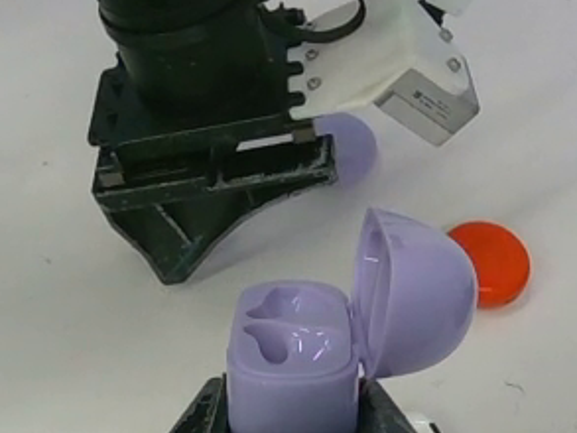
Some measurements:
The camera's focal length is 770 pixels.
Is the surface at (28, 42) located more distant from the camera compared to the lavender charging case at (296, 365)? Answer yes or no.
yes
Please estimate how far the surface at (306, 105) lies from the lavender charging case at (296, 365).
about 20.1 cm
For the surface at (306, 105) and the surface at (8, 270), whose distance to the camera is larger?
the surface at (8, 270)
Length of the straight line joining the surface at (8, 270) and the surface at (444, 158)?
about 25.1 cm
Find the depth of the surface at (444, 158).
about 45.9 cm
